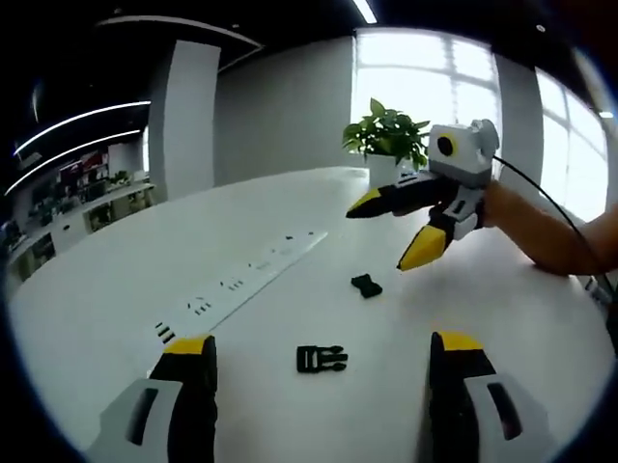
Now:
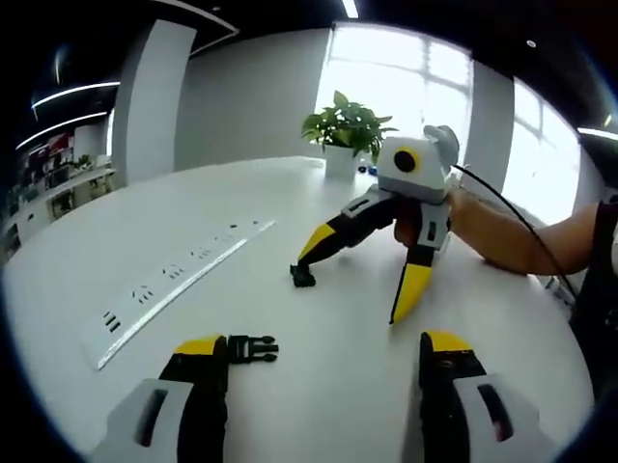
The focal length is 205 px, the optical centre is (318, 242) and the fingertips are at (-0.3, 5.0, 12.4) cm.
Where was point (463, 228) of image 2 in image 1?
[507, 223]
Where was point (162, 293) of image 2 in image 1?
[221, 305]
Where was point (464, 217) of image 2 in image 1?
[509, 213]
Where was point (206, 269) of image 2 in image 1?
[267, 280]
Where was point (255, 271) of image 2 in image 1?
[318, 282]
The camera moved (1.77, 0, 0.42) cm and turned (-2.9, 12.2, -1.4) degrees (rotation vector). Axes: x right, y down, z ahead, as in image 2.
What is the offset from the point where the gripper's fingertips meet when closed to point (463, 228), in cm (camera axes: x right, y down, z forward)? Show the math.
In image 1: (507, 223)
Lens distortion: too large to triangulate
Depth by eye: about 24.4 cm
Right of the camera: about 21.3 cm
Down from the camera: about -2.2 cm
Offset = (right, down, depth) - fingertips = (21.3, -2.2, 24.4) - (-0.3, 5.0, 12.4) = (21.6, -7.2, 12.0) cm
Is that point where the fingertips would close? no
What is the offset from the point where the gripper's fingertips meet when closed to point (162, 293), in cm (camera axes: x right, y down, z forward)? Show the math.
In image 1: (221, 305)
Lens distortion: too large to triangulate
Depth by eye: about 13.8 cm
Right of the camera: about -13.7 cm
Down from the camera: about 4.5 cm
Offset = (right, down, depth) - fingertips = (-13.7, 4.5, 13.8) - (-0.3, 5.0, 12.4) = (-13.4, -0.5, 1.4) cm
Is that point where the fingertips would close? no
